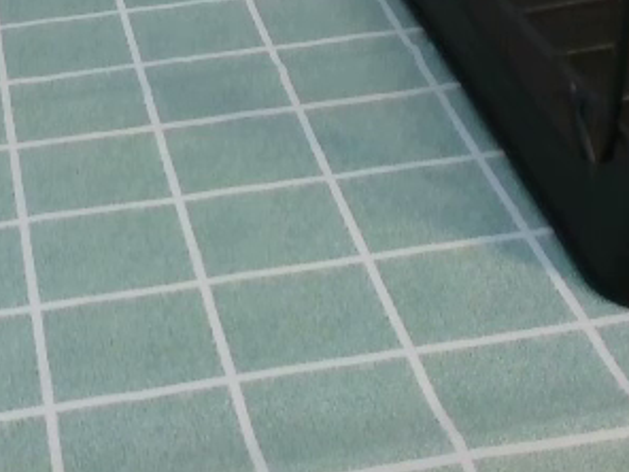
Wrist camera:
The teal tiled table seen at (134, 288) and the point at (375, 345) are 7.2 centimeters apart.
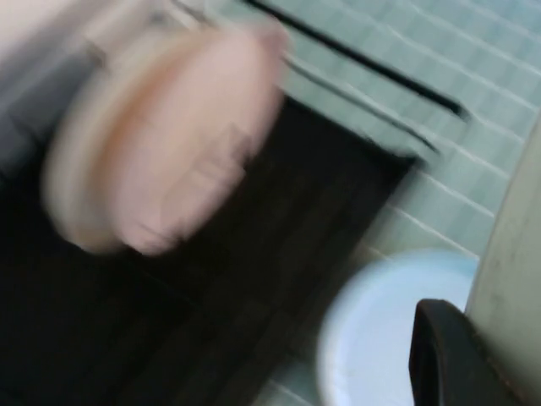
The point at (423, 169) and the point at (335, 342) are 20.6 centimeters apart.
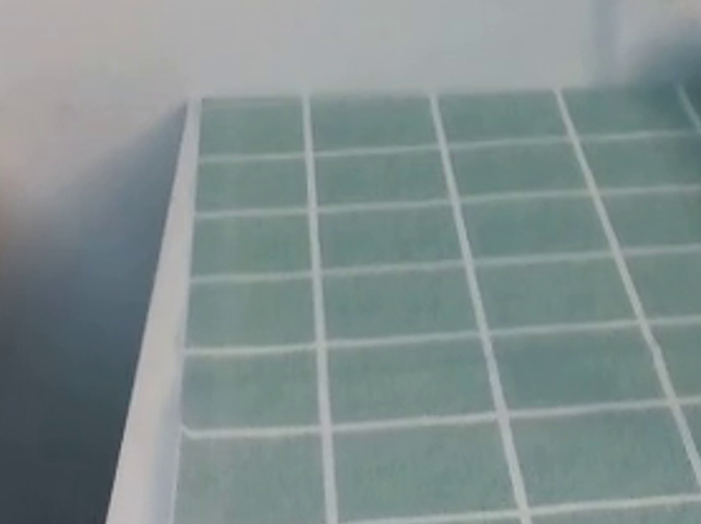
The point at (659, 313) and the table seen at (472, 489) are 10.7 centimeters apart.
